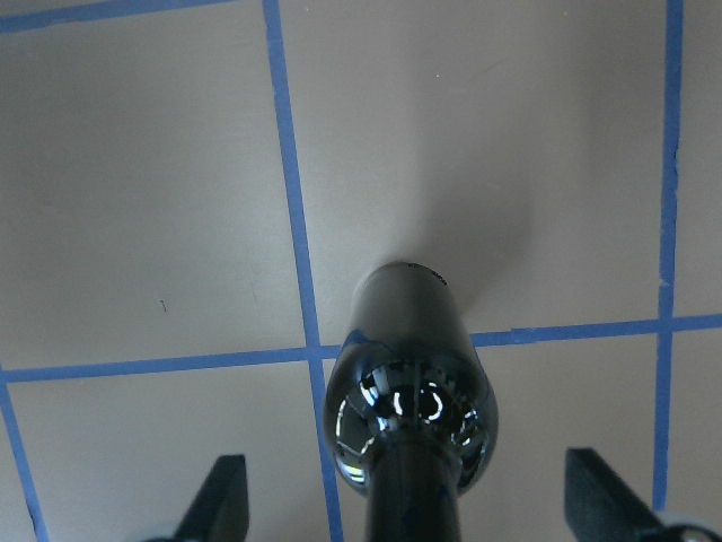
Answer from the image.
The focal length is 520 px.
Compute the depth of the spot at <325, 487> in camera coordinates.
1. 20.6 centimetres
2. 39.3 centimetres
2.
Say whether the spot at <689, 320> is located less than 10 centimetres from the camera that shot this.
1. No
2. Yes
1.
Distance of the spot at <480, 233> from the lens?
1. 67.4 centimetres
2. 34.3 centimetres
2.
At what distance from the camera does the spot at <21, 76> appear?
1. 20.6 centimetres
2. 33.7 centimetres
2.
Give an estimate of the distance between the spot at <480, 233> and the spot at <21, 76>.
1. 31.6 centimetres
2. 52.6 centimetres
1.
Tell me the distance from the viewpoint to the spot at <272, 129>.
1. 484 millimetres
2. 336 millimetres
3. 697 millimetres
2.
